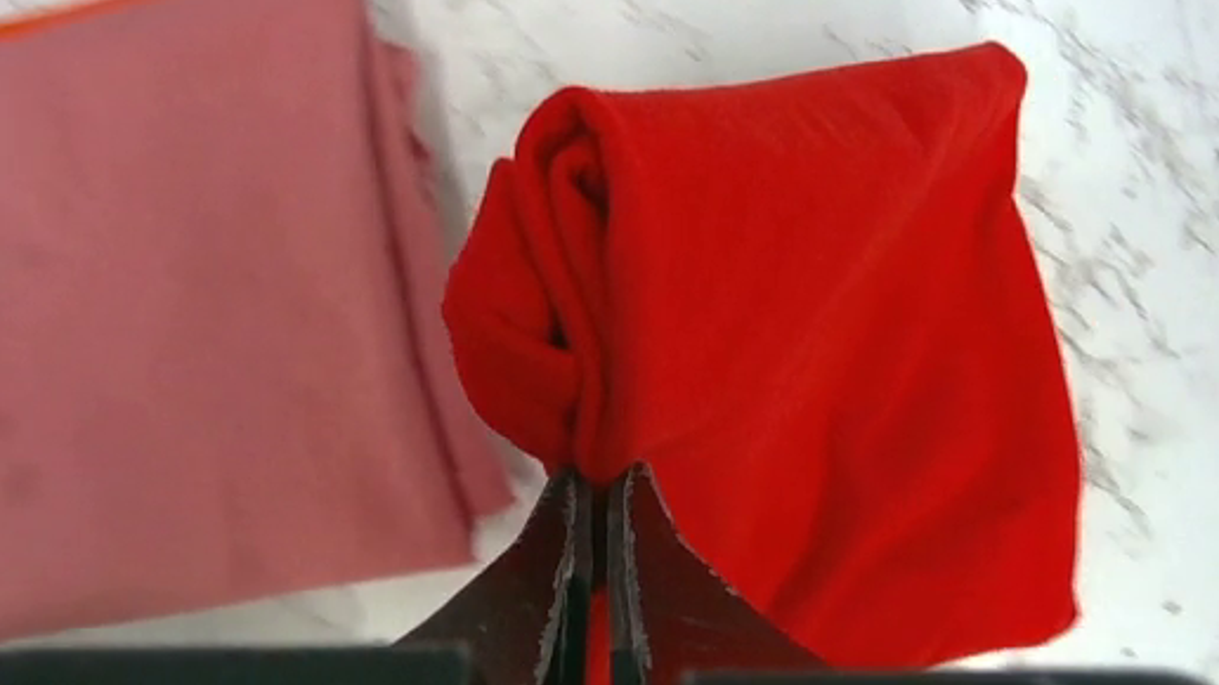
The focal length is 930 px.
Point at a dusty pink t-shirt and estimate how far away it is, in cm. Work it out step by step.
Pixel: (107, 270)
Opposite edges: (80, 4), (184, 610)
Size in pixels = sqrt((184 - 80)**2 + (610 - 4)**2) = 615 px
Real size ~ 21.7 cm
Depth = focal length * real size / size in pixels = 930 * 21.7 / 615 = 32.8 cm
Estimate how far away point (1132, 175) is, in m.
0.342
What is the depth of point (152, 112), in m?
0.313
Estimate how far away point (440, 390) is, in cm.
31.3
